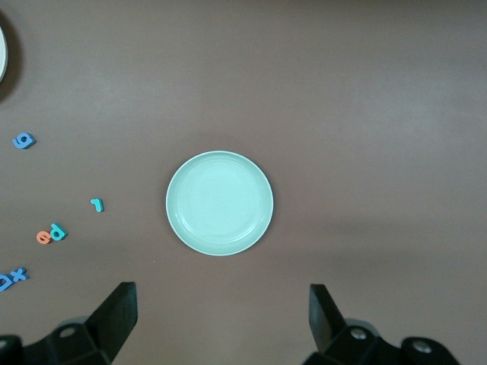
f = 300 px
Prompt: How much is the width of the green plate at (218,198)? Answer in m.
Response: 0.197 metres

